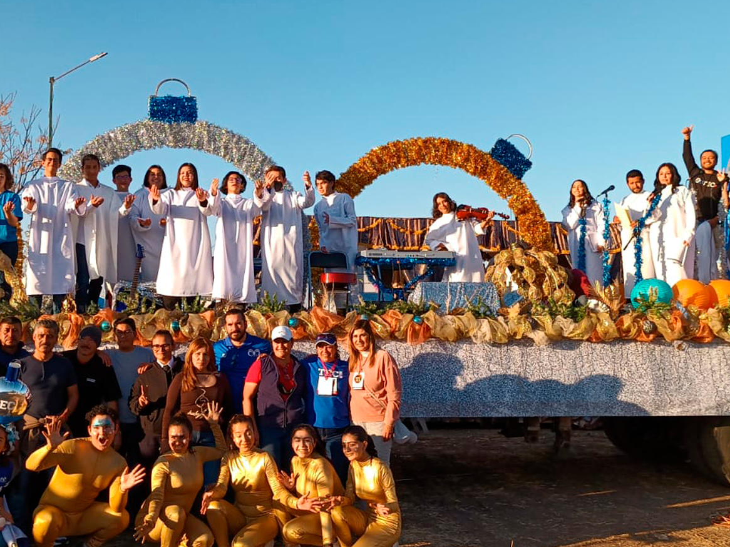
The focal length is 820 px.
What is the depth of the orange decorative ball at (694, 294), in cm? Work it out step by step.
Endpoints: (672, 290), (717, 298)
Physical size: about 38.7 cm
Apparent size = sqrt((717 - 672)^2 + (298 - 290)^2) = 46 px
Depth = focal length * physical size / apparent size = 820 * 38.7 / 46 = 689.9 cm
